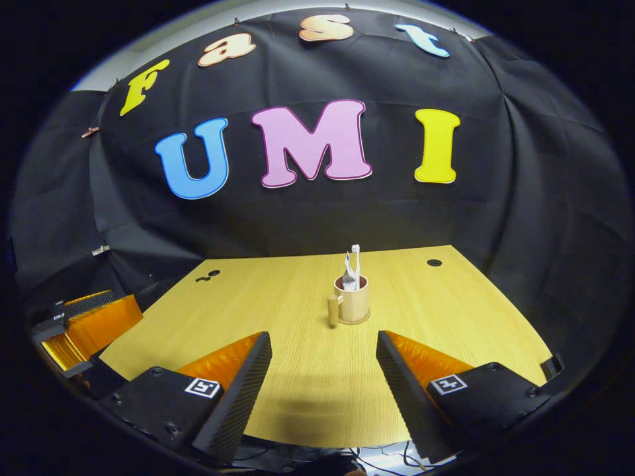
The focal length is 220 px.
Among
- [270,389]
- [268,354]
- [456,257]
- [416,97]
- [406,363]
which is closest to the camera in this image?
[406,363]

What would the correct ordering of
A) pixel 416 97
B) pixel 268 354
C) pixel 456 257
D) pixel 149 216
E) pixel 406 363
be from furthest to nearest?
pixel 149 216
pixel 456 257
pixel 416 97
pixel 268 354
pixel 406 363

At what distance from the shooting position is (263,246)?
0.826 meters

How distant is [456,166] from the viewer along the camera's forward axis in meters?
0.598

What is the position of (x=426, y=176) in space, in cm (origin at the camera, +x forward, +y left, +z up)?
(63.0, -37.1, 24.1)

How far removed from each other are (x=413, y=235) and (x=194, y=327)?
799 millimetres

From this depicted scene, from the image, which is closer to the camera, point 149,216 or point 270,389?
point 270,389

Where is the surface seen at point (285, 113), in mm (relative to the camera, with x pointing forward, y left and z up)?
(553, 98, 444)

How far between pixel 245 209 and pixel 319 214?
26.9 centimetres

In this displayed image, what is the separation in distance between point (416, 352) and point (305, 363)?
31.3cm

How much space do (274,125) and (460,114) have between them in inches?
25.92

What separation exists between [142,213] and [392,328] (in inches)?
41.42

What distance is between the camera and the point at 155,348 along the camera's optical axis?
1.134 feet

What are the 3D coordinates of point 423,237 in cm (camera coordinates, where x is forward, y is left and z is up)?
(74.1, -40.6, 0.7)

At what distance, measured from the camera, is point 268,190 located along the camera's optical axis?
0.689 m

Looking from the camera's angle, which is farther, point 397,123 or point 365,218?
point 365,218

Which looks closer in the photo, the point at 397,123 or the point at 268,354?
the point at 268,354

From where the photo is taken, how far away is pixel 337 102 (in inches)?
21.04

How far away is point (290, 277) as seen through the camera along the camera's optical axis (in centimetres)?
67.9

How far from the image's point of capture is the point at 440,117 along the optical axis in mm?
521

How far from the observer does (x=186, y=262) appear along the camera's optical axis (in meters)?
0.867

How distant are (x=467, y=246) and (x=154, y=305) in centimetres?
124.7

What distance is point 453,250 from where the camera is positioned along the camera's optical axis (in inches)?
27.25
